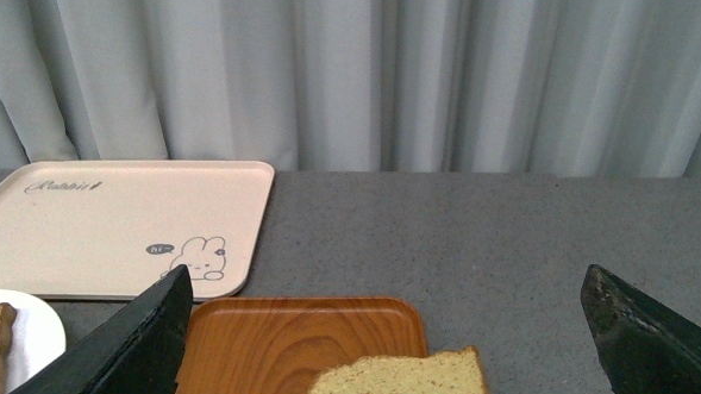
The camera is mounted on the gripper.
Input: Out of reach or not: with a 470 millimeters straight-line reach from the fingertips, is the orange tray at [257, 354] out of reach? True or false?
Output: False.
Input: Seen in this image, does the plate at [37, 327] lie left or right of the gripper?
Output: left
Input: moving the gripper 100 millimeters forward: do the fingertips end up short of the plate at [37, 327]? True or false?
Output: True.
